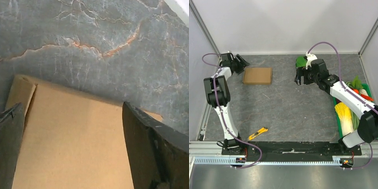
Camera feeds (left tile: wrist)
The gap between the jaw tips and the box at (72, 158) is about 0.061 m.
